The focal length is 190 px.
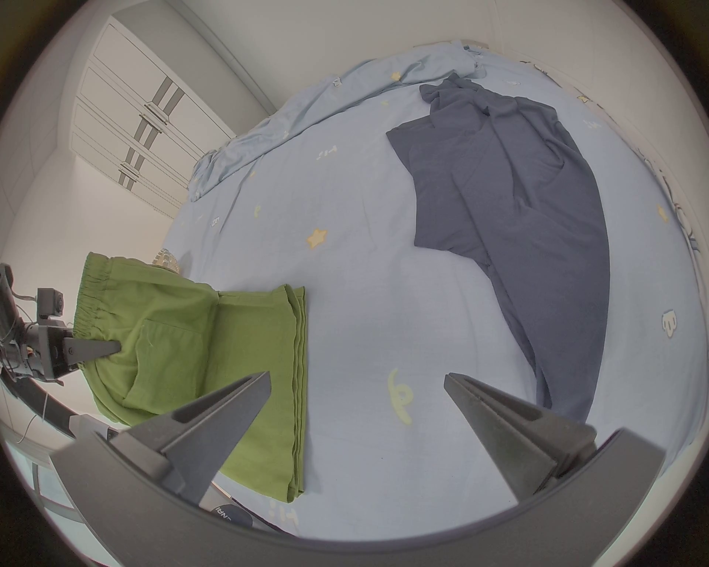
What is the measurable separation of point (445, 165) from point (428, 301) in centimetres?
19.3

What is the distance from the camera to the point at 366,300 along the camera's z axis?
0.692ft

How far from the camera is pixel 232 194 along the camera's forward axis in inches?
20.61

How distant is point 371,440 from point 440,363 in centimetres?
10.1

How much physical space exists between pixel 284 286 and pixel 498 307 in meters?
0.238

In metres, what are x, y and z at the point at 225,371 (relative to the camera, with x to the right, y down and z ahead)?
(-0.191, 0.130, 0.235)

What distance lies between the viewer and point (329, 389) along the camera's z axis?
18.9 cm

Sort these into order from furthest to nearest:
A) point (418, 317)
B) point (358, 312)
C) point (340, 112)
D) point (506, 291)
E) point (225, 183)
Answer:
point (225, 183)
point (340, 112)
point (358, 312)
point (418, 317)
point (506, 291)

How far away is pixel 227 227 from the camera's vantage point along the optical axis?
437 millimetres

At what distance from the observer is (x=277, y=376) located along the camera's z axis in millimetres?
215

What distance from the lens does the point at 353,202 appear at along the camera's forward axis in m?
0.277

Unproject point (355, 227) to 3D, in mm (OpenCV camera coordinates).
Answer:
(1, -77, 257)

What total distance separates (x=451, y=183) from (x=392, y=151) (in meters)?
0.139

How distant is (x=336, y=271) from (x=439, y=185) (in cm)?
17.5

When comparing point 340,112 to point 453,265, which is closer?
point 453,265

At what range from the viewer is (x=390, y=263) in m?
0.215

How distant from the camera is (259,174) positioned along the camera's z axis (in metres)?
0.486

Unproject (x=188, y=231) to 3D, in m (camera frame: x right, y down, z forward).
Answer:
(-0.681, -0.213, 0.621)

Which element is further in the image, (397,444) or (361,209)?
(361,209)

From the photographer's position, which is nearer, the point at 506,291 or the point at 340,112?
the point at 506,291

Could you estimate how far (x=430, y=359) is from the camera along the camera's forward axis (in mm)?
162

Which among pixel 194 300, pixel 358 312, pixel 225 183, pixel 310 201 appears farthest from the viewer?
pixel 225 183

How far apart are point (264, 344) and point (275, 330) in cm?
2.4
